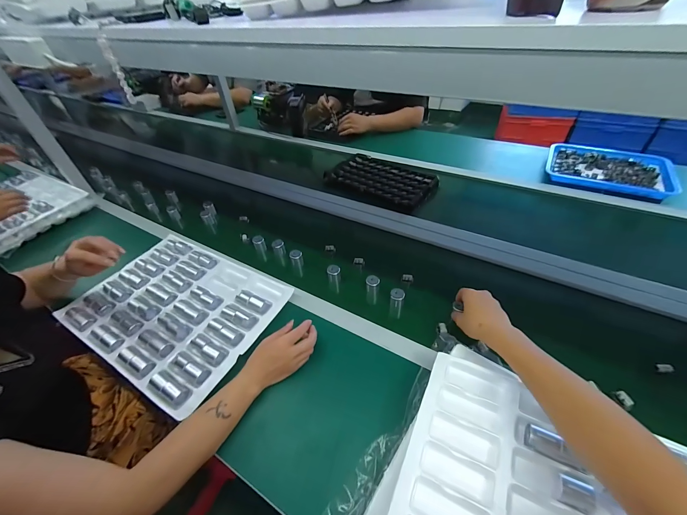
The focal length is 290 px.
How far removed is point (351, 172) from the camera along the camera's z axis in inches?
40.86

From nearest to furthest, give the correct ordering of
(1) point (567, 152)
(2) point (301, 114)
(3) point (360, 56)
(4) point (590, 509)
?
(4) point (590, 509), (1) point (567, 152), (2) point (301, 114), (3) point (360, 56)

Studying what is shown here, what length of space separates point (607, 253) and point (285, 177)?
138.7 cm

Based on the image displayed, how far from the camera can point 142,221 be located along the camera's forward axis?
1087 mm

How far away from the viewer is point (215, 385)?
0.532 m

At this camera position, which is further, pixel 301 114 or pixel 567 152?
pixel 301 114

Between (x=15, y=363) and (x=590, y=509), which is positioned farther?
(x=15, y=363)

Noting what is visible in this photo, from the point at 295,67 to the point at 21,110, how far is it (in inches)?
40.75

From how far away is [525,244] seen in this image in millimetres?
1278

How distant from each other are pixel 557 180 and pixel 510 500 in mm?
940

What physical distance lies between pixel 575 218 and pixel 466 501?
1.154 m

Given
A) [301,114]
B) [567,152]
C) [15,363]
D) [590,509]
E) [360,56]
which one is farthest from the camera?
[360,56]

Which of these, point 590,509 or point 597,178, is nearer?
point 590,509

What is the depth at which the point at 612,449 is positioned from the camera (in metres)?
0.310

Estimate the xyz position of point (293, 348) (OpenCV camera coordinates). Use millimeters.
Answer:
(-90, 165, 530)

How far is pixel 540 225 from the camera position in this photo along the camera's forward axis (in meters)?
1.214

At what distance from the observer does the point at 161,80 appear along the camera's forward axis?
5.367 ft

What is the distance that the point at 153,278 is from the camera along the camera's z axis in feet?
2.357

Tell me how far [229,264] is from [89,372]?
0.393m

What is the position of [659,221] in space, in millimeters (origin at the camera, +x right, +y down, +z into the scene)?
(1008, -113, 931)

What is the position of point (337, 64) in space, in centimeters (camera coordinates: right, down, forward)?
(-2.9, -97.3, 147.2)

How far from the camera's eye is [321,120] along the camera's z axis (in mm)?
1411

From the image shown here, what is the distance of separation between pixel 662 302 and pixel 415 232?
634 millimetres
